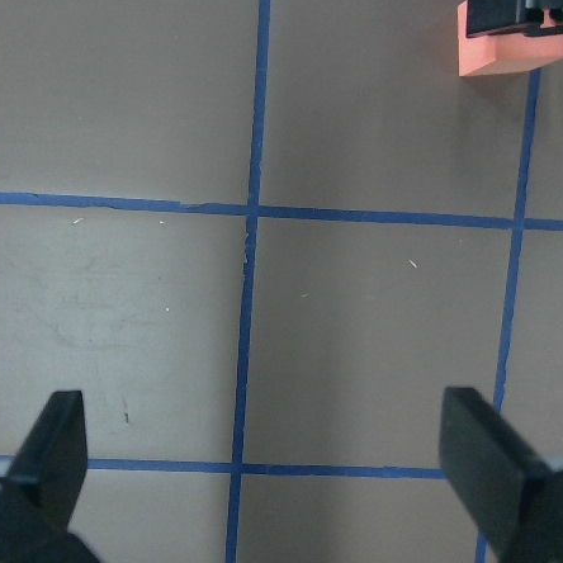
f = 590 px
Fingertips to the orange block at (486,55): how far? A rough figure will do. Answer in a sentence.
I estimate 0.42 m.
